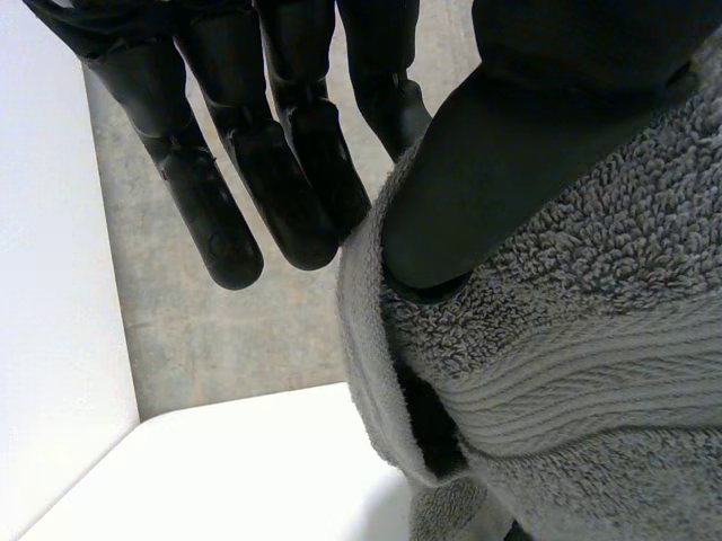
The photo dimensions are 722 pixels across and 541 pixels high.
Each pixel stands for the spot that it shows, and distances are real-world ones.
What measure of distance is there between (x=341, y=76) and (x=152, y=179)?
12.76 inches

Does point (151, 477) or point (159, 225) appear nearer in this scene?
point (151, 477)

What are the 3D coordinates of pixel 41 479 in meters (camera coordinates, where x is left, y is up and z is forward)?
(0.328, -0.210, 0.449)

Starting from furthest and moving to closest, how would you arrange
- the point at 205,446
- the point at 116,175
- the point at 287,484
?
the point at 116,175 > the point at 205,446 > the point at 287,484

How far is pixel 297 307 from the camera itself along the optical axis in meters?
0.685

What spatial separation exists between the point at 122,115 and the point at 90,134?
5.2 centimetres

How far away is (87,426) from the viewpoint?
20.94 inches

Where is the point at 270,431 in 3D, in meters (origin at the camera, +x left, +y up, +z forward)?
(0.113, -0.193, 0.542)

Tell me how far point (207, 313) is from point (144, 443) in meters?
0.195

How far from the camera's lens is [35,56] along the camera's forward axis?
0.544 m

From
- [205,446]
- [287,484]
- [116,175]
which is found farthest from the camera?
[116,175]

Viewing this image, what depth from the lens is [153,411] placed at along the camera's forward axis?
0.663 meters

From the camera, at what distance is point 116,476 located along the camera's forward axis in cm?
48.5

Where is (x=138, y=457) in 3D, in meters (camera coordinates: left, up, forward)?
(0.267, -0.218, 0.523)

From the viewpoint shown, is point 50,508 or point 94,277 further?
point 94,277

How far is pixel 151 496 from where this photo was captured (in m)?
0.429

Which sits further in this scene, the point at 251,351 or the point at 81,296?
the point at 251,351

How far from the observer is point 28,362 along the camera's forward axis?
1.507 feet

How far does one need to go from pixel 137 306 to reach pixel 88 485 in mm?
261

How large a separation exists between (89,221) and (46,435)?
28.4cm

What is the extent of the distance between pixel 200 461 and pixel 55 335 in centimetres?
22.2

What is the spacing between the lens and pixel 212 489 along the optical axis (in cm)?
42.5

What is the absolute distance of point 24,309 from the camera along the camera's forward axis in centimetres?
46.5
